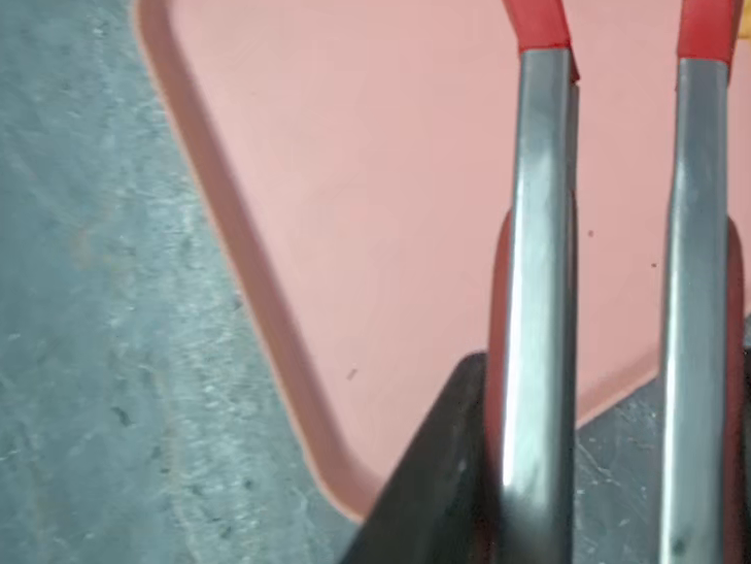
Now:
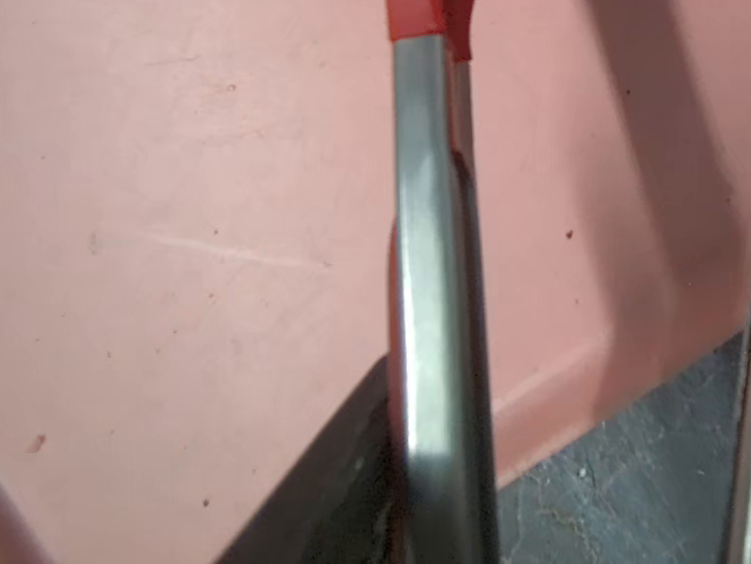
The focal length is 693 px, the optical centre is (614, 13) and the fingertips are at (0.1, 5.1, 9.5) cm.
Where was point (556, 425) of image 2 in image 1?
[633, 379]
